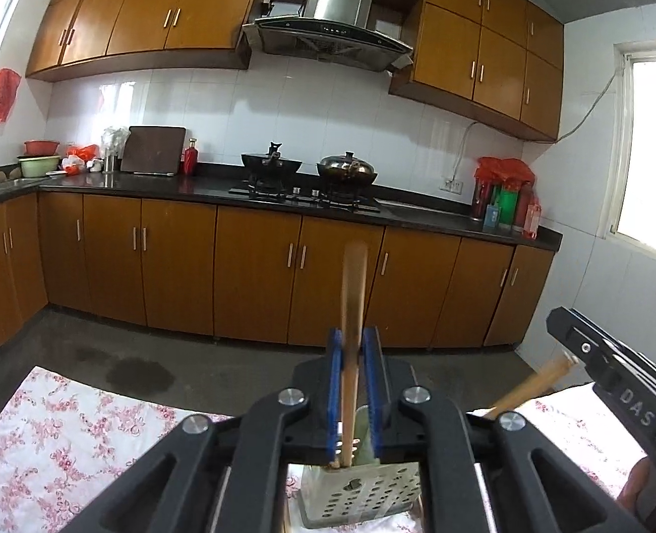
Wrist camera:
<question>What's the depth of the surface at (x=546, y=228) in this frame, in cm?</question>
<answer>about 166.3cm</answer>
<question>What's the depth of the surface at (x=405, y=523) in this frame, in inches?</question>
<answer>about 10.2in</answer>
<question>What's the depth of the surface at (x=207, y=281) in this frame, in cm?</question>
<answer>about 140.0cm</answer>
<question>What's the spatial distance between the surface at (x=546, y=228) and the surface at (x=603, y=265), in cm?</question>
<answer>about 52.8cm</answer>
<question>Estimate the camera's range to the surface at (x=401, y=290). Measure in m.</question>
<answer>about 1.541m</answer>
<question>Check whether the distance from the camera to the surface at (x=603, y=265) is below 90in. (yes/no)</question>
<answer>yes</answer>
